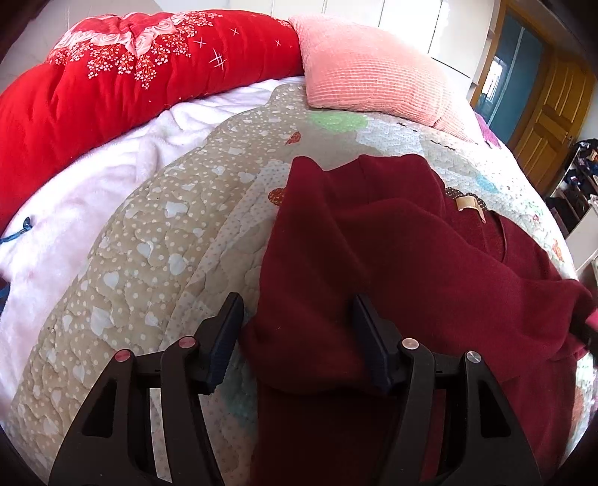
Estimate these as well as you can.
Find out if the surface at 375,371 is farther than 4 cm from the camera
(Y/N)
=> Y
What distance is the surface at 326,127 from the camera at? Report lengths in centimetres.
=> 26.7 cm
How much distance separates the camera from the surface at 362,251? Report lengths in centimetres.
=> 12.9 cm
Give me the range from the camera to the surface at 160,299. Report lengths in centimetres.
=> 11.4 cm
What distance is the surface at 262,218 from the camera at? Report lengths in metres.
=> 0.164 m
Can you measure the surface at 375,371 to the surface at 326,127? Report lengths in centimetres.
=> 27.7 cm
